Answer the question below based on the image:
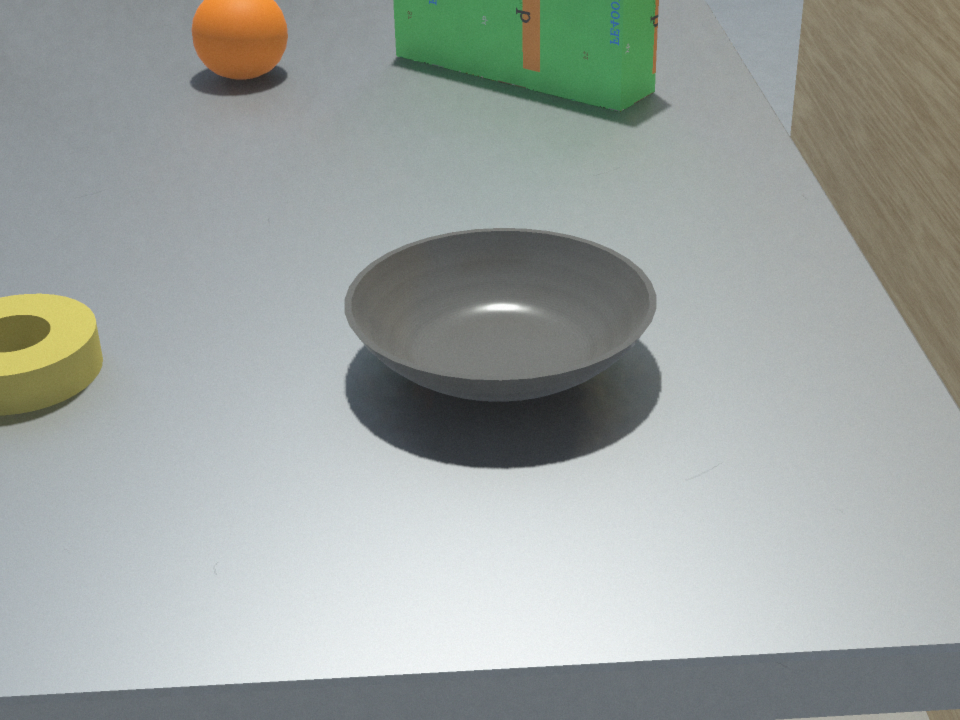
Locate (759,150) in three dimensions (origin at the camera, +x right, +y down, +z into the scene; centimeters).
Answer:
(15.8, -11.9, 81.3)

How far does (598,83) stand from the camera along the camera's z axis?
0.866 meters

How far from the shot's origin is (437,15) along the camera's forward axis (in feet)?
3.021

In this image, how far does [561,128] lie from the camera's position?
847 mm

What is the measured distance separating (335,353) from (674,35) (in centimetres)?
45.8

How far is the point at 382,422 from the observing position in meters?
0.586

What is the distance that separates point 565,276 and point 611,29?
0.814 feet

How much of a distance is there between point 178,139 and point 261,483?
35.5cm

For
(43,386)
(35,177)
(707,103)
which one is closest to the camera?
(43,386)

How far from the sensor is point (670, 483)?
1.792 feet

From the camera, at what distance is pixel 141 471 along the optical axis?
0.560 metres

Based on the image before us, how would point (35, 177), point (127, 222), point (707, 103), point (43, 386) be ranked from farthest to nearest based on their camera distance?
point (707, 103) → point (35, 177) → point (127, 222) → point (43, 386)

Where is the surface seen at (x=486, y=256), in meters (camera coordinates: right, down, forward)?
(0.003, -0.048, 0.663)

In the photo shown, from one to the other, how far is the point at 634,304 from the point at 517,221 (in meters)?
0.141

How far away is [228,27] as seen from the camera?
89.0cm

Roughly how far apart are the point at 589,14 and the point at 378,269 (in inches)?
11.35

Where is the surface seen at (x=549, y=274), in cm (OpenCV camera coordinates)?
(3.2, -3.9, 65.7)

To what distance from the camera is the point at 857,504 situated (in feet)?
1.748

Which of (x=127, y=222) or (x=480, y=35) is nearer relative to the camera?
(x=127, y=222)

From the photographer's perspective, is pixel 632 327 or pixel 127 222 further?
pixel 127 222

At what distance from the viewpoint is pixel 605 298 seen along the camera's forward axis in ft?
2.090

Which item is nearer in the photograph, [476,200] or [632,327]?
[632,327]

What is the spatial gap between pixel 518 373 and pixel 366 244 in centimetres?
15.1
